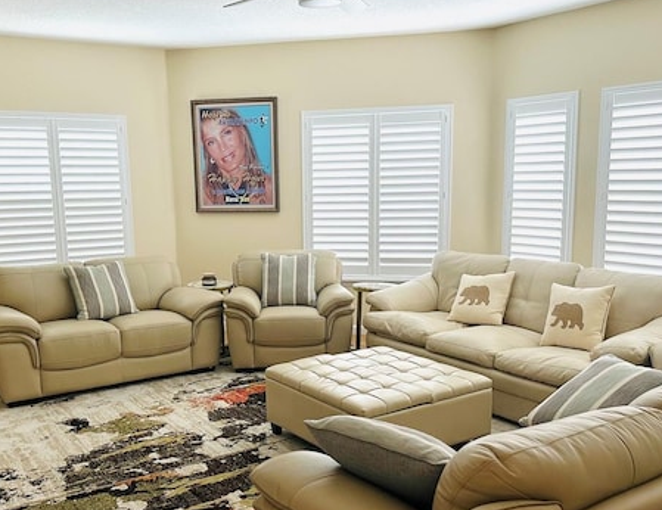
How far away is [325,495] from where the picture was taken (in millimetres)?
1791

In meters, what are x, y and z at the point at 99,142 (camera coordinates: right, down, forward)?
(-2.17, -1.05, 6.17)

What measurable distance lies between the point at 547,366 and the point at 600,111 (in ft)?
7.98

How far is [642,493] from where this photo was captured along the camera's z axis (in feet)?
5.29

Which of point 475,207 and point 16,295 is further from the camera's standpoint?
point 475,207

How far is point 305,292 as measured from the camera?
17.9 feet

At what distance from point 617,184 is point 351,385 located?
115 inches

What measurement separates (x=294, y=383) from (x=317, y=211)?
3036 mm

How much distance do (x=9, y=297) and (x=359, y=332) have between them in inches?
106

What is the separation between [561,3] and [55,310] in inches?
177

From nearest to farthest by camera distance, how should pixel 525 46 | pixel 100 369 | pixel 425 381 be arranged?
pixel 425 381
pixel 100 369
pixel 525 46

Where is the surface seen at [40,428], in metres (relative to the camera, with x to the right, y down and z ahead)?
(-1.82, 1.08, 4.06)

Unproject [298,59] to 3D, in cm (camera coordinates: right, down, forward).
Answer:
(-31, -184, 632)

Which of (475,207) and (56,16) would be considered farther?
(475,207)

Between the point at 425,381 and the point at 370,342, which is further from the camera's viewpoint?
the point at 370,342

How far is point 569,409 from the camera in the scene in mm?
2372

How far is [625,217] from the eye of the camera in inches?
203

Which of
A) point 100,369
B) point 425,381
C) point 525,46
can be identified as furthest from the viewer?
point 525,46

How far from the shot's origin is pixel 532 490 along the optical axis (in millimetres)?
1456

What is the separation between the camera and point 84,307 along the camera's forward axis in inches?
197

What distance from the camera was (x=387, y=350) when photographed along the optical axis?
14.0 ft

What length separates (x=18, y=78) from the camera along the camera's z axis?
5.73m

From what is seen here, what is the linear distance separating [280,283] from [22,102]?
9.15 feet
